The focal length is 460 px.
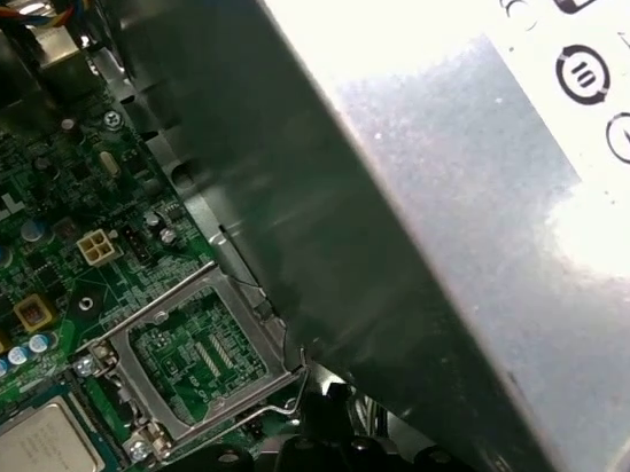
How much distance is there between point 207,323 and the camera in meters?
0.172

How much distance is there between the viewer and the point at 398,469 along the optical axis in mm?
98

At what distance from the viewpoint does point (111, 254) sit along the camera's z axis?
6.22 inches

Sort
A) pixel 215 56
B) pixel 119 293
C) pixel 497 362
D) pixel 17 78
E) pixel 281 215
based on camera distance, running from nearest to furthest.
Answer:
pixel 497 362
pixel 215 56
pixel 281 215
pixel 17 78
pixel 119 293

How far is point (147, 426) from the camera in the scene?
161 millimetres

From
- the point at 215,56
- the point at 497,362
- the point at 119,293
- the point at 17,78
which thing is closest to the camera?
the point at 497,362

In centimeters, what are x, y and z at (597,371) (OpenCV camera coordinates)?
(2.7, 1.3, 4.5)

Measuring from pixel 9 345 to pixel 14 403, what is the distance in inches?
0.79

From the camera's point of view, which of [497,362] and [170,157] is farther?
[170,157]

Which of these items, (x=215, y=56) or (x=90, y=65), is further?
(x=90, y=65)

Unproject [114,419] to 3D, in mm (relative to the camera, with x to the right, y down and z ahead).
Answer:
(-72, 66, 158)

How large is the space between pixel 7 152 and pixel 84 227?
4.0cm

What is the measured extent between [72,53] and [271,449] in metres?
0.138

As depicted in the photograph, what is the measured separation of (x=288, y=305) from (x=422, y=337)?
9.1 centimetres

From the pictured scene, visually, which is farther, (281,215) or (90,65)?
(90,65)

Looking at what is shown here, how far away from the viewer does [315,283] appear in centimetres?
9.1

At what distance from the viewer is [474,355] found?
0.148ft

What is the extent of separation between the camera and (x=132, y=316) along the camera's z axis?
16.6 cm

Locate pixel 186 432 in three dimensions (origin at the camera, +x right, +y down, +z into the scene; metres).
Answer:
(-0.047, 0.073, 0.165)

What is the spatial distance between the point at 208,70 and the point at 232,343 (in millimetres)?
124

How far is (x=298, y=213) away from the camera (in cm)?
7.2

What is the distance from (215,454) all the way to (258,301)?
8.5 centimetres

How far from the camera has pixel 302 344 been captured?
0.168 metres
